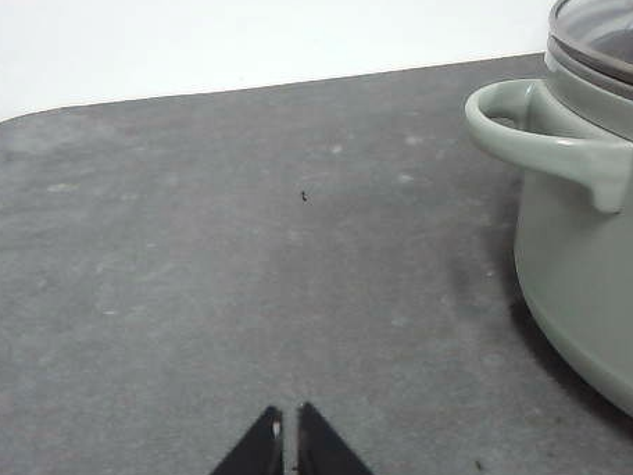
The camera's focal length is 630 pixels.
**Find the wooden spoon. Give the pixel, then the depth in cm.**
not found

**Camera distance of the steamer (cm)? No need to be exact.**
around 22 cm

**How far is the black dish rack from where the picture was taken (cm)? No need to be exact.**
not in view

